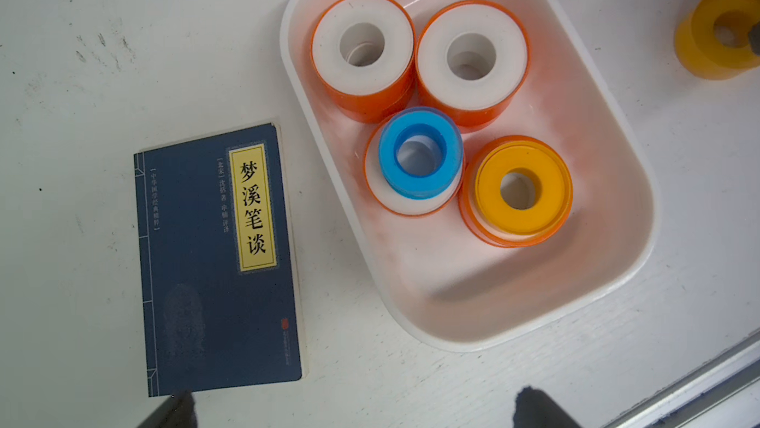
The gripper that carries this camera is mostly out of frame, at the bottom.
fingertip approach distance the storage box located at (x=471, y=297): 6 inches
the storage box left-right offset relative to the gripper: right by 3 inches
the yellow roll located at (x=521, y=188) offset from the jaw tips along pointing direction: 7 inches
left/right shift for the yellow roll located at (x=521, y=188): right by 4 inches
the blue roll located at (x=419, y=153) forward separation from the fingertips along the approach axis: 7 inches
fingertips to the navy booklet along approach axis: 7 inches
